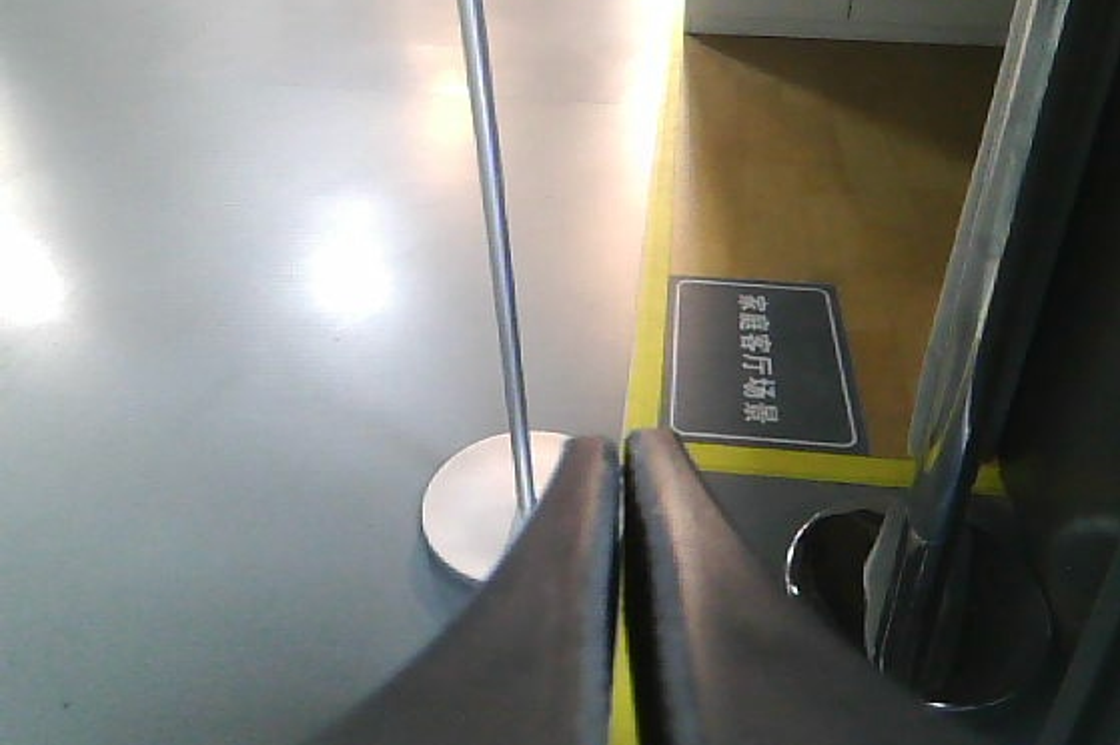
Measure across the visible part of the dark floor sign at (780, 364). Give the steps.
Physical size ~ 28.9 cm
Opposite edges: (668, 358), (852, 369)
Size in the image = sqrt((852 - 668)**2 + (369 - 358)**2) = 184 px
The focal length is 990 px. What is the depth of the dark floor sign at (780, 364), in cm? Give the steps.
Distance from the camera = focal length * physical size / size in the image = 990 * 28.9 / 184 = 155.5 cm
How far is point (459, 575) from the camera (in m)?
1.19
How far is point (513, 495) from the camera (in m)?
1.28
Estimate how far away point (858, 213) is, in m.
1.96
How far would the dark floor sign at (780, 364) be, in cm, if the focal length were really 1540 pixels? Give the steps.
Distance from the camera = focal length * physical size / size in the image = 1540 * 28.9 / 184 = 241.9 cm
